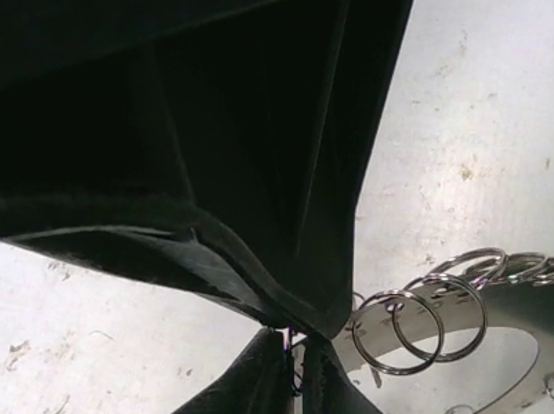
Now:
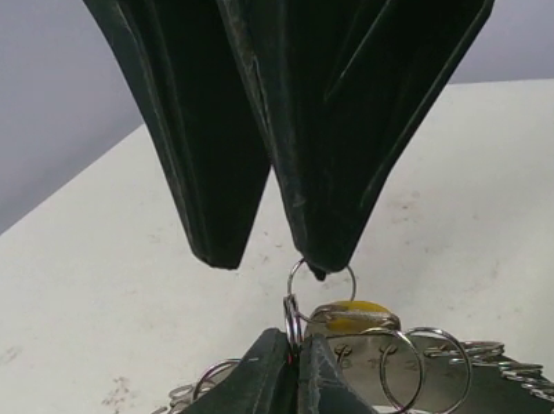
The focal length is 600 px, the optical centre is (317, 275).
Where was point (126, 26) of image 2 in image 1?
moved
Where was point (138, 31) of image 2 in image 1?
moved
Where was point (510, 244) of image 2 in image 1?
[479, 5]
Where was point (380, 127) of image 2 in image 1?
moved
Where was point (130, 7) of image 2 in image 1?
moved
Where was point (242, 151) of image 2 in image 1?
moved
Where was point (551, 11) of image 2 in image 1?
out of view
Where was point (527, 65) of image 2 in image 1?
out of view
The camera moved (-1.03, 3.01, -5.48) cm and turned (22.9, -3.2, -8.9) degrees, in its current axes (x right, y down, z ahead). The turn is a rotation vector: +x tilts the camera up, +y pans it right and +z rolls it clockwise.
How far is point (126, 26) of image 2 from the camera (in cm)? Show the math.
Same point in image 1: it moved, so can't triangulate
Estimated depth ≈ 14.0 cm
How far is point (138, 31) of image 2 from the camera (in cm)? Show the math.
Same point in image 1: it moved, so can't triangulate
Estimated depth ≈ 13.9 cm
